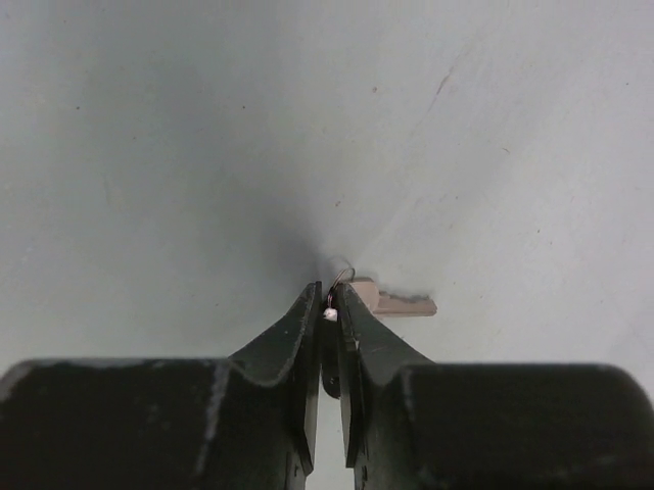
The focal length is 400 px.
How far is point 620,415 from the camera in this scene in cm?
3.2

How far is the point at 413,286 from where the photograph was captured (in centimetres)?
18.2

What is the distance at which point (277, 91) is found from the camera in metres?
0.13

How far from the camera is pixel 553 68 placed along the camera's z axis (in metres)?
0.18

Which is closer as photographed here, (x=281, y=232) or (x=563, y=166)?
(x=281, y=232)

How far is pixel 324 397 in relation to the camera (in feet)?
0.59

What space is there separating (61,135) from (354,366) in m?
0.10

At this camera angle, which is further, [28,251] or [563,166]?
[563,166]

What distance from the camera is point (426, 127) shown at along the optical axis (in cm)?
15.8

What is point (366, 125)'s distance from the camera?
146 millimetres

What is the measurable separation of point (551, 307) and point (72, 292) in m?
0.24

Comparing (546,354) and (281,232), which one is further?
(546,354)

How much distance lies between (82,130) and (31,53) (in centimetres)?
2.0

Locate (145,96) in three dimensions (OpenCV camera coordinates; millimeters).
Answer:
(-53, -43, 112)

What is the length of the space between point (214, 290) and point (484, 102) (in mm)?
132

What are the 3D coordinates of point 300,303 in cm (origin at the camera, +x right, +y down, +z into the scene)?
(-0.9, 1.7, 12.0)

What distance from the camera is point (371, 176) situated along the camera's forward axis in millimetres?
154

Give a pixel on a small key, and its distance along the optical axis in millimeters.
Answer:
(404, 304), 176 millimeters
